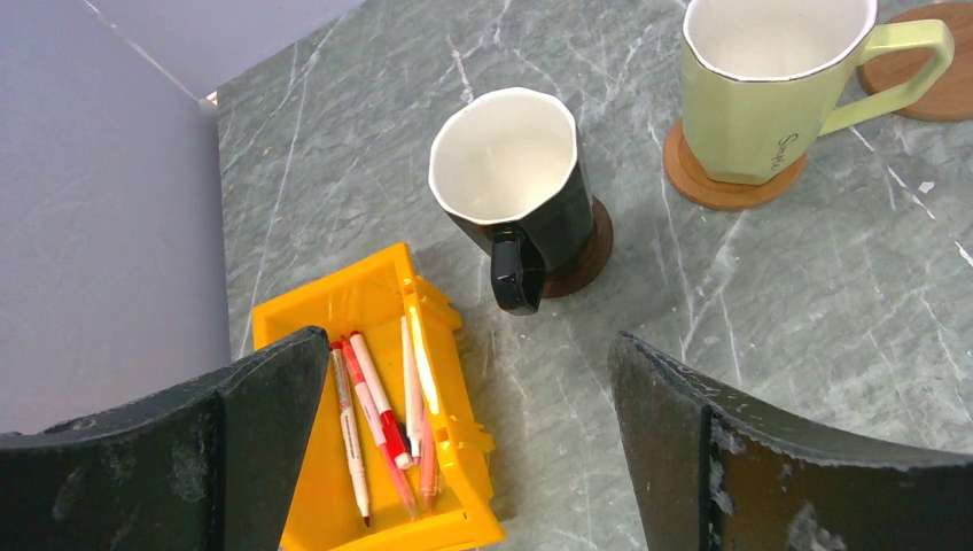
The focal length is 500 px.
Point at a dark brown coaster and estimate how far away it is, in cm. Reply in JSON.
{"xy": [576, 274], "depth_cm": 34.4}
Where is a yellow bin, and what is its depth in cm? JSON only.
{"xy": [376, 292], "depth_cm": 34.2}
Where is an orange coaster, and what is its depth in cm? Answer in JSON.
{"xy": [721, 195], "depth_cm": 33.0}
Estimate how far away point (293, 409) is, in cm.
12.3
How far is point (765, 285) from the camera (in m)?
0.31
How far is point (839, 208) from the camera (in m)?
0.31
